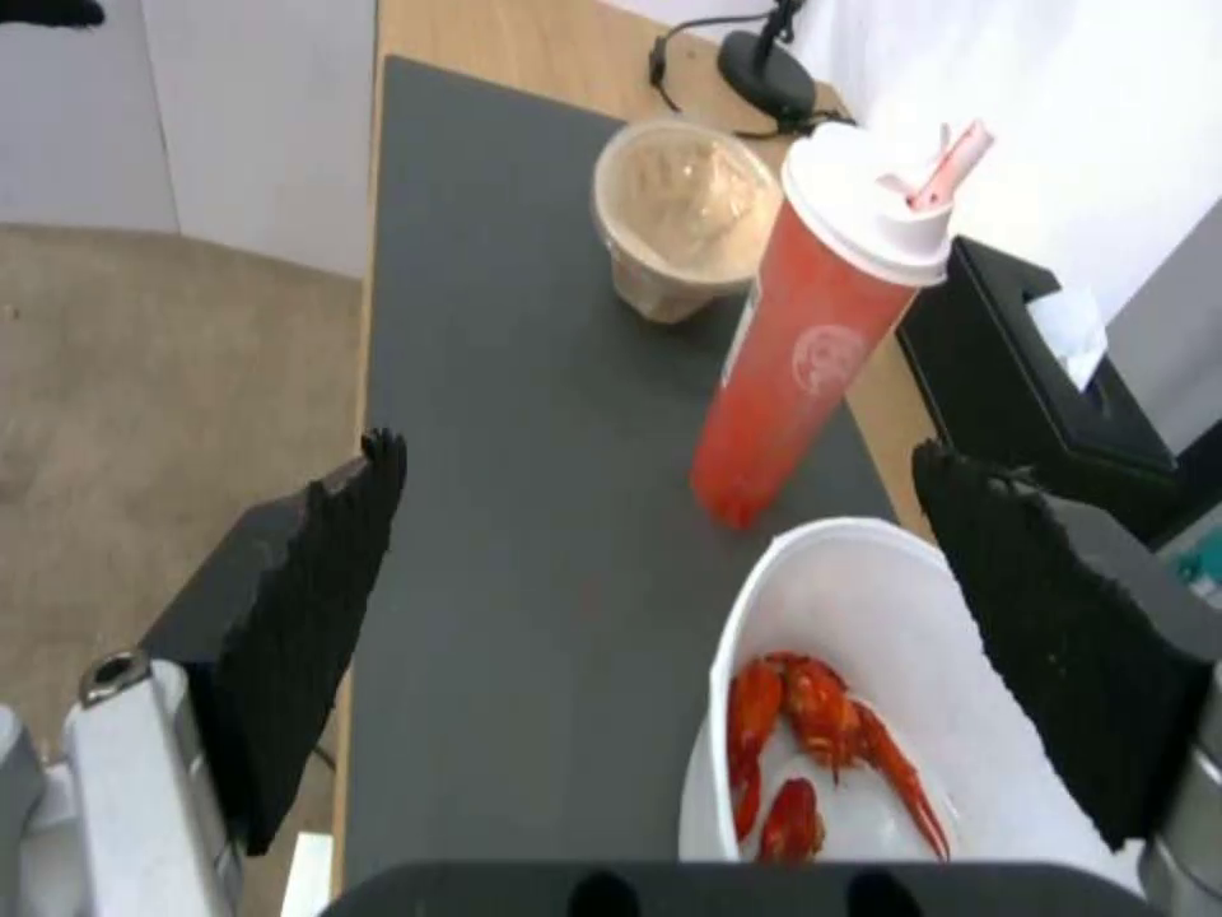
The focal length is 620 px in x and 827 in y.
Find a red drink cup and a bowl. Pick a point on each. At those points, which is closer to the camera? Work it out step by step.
Red drink cup: at (850, 256), depth: about 29.5 cm
Bowl: at (685, 201), depth: about 56.7 cm
Comparison: 29.5 < 56.7
Answer: red drink cup
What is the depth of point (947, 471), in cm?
11.2
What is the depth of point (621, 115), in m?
0.686
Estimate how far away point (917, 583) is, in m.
0.339
